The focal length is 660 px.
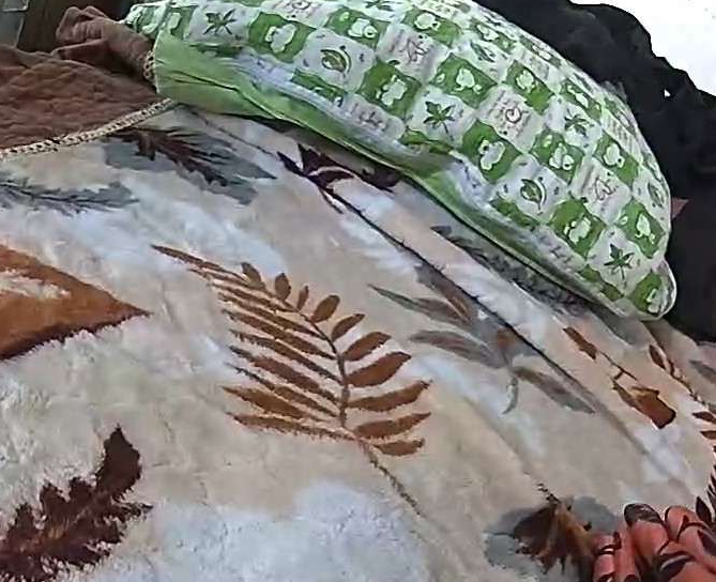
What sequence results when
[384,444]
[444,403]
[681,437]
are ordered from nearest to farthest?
[384,444] < [444,403] < [681,437]

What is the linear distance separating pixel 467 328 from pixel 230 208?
0.569ft

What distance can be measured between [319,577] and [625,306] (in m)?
0.448

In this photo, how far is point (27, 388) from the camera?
0.686 feet

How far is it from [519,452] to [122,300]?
8.60 inches

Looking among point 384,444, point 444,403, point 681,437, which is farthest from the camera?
point 681,437

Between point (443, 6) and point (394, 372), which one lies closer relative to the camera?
point (394, 372)

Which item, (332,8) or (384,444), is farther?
(332,8)

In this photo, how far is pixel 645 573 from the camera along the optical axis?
10.03 inches

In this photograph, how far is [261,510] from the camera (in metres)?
0.207

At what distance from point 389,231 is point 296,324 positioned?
18.9 cm

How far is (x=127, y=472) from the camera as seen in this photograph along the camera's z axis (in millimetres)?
199

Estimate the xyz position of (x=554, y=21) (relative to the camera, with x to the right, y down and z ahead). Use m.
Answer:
(0.198, -0.281, 0.607)

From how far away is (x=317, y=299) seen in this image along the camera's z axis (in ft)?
1.229

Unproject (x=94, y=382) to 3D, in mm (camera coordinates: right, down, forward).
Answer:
(-96, 31, 225)

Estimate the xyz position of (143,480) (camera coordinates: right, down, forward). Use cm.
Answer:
(-7.0, 6.0, 20.0)

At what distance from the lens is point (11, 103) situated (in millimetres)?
434

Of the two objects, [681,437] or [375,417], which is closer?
[375,417]

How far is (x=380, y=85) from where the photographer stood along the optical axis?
51.3 centimetres

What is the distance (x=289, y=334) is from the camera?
1.073 ft

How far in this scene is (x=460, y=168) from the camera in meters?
0.543

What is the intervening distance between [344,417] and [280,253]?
15.0 cm

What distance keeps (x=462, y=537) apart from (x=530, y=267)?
1.278ft
